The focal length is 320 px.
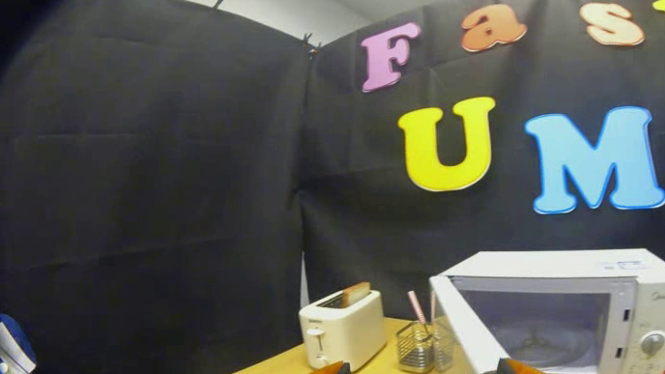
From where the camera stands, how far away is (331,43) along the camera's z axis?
1.32 metres

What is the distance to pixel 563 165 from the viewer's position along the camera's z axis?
2.096 ft

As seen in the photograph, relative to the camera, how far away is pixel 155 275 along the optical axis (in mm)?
801

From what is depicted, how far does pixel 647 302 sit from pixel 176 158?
1.16m

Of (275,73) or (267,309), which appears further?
(275,73)

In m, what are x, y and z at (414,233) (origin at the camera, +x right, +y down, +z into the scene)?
(0.245, 0.159, 0.922)

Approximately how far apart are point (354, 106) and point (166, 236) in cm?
81.4

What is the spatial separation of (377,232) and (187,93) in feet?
2.80

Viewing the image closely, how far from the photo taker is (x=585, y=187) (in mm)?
590

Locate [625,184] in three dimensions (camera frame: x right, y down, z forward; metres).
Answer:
(0.669, -0.046, 0.510)

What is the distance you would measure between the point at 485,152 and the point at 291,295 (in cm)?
85.7

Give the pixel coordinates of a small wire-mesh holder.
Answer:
(417, 347)

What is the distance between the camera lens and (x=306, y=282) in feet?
3.84

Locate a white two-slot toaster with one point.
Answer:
[342, 329]

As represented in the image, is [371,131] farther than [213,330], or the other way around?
[371,131]

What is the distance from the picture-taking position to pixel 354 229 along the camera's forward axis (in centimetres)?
106.8

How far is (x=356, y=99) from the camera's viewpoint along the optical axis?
1168 millimetres

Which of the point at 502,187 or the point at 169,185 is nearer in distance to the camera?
the point at 502,187

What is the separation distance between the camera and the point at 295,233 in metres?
1.17
